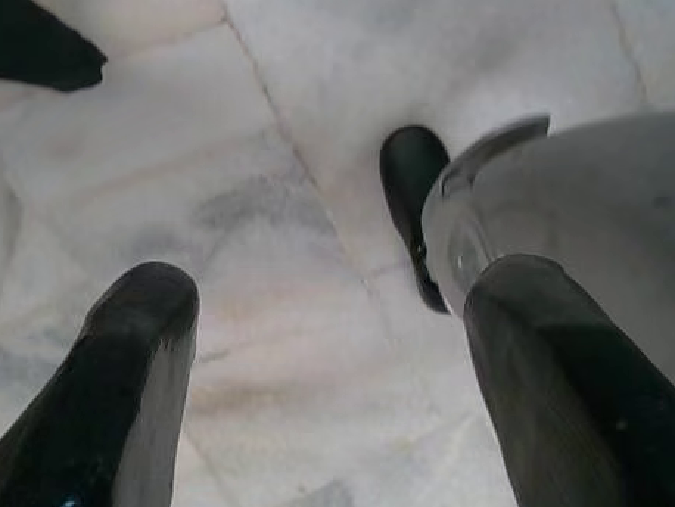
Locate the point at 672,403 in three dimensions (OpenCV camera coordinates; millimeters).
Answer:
(36, 16, 67)

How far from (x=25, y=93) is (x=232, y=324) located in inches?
12.64

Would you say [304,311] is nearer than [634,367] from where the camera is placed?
No

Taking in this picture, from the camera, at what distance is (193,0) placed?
0.565 m

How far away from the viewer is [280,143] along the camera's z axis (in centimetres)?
59.3

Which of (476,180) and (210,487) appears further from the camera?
(210,487)

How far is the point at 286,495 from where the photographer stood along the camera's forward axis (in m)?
0.681

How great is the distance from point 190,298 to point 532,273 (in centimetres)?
5.4

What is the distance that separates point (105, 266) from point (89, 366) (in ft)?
1.976

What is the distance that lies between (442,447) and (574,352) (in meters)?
0.628

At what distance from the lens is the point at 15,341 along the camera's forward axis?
0.650 meters

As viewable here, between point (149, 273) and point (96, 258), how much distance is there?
0.576m

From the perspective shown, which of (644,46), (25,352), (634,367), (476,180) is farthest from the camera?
(25,352)

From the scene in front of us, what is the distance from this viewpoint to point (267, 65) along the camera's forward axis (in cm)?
57.6

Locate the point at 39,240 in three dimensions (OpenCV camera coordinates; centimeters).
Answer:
(-32.5, -1.4, 62.2)

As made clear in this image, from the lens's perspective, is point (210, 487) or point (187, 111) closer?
point (187, 111)

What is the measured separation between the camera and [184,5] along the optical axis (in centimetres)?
56.6

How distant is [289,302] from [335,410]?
133 millimetres

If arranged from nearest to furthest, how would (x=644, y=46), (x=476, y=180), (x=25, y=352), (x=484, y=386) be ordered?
(x=484, y=386), (x=476, y=180), (x=644, y=46), (x=25, y=352)

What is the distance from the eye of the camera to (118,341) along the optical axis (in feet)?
0.232

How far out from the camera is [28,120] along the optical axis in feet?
1.948

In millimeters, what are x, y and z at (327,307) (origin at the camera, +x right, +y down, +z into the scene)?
(-11, 57, 630)

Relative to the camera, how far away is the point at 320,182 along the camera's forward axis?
601mm
